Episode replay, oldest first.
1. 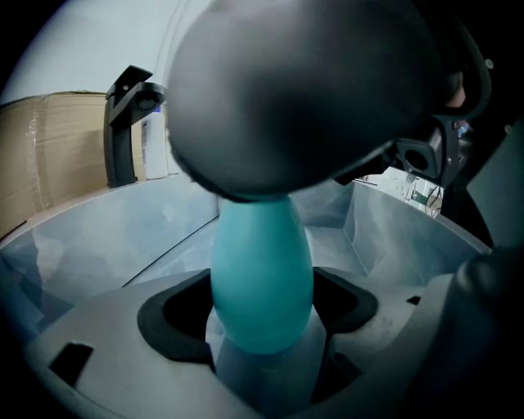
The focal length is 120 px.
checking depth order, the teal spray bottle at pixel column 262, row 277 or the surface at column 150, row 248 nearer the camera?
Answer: The teal spray bottle at pixel column 262, row 277
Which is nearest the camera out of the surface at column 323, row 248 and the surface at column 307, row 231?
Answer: The surface at column 323, row 248
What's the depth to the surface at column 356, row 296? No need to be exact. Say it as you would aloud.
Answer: Three centimetres
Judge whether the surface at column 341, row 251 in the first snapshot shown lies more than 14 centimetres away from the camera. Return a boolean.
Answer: True
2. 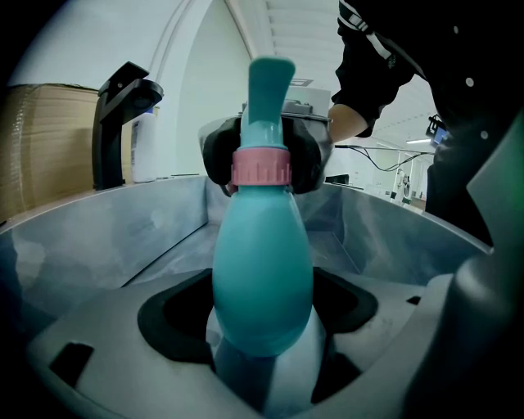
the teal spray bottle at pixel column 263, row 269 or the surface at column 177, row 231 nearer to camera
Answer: The teal spray bottle at pixel column 263, row 269
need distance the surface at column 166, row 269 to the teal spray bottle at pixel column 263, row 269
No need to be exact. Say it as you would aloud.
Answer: Nineteen centimetres
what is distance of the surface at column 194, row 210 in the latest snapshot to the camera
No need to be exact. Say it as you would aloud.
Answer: Twenty-six centimetres
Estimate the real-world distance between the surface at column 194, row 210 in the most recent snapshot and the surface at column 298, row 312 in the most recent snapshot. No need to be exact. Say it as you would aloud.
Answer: Twenty-eight centimetres
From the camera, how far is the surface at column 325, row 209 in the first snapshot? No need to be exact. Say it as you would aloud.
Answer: Twenty-seven centimetres
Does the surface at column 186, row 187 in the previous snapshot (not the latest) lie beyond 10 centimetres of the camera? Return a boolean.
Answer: True
